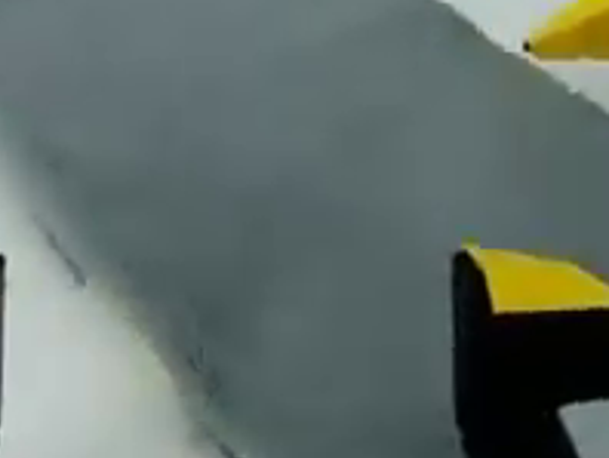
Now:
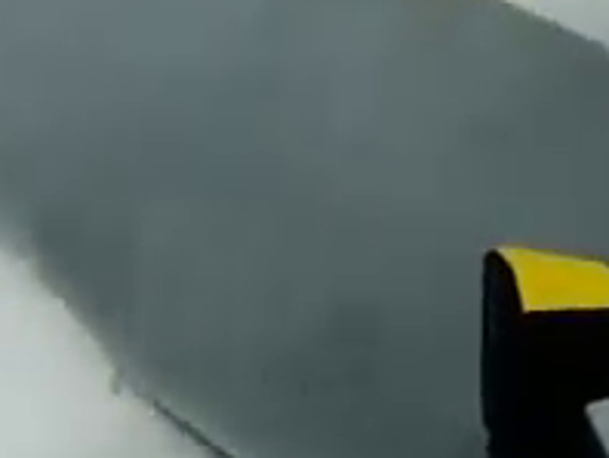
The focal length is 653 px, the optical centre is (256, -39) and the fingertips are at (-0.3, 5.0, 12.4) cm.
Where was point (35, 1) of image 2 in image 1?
[137, 30]
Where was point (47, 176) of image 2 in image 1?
[133, 205]
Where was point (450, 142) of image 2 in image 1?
[510, 215]
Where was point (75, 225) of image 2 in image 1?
[156, 255]
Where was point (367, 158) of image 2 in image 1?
[436, 222]
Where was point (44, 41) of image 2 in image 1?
[143, 72]
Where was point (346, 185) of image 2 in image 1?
[414, 247]
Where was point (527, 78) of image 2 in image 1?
[580, 161]
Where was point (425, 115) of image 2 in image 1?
[491, 187]
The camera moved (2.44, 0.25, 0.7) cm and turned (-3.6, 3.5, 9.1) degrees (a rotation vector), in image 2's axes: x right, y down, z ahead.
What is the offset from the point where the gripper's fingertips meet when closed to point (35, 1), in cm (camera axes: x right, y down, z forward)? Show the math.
In image 1: (137, 30)
Lens distortion: too large to triangulate
Depth by eye ~ 23.7 cm
Right of the camera ~ -8.4 cm
Down from the camera ~ 1.5 cm
From the fingertips = (right, down, depth) - fingertips = (-8.4, 1.5, 23.7) - (-0.3, 5.0, 12.4) = (-8.1, -3.5, 11.3) cm
Between the fingers? no
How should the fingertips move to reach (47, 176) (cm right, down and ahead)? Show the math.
In image 1: (133, 205)
Lens distortion: too large to triangulate
Depth by eye ~ 18.7 cm
Right of the camera ~ -6.5 cm
Down from the camera ~ 6.7 cm
From the fingertips = (right, down, depth) - fingertips = (-6.5, 6.7, 18.7) - (-0.3, 5.0, 12.4) = (-6.2, 1.7, 6.3) cm
Between the fingers? no
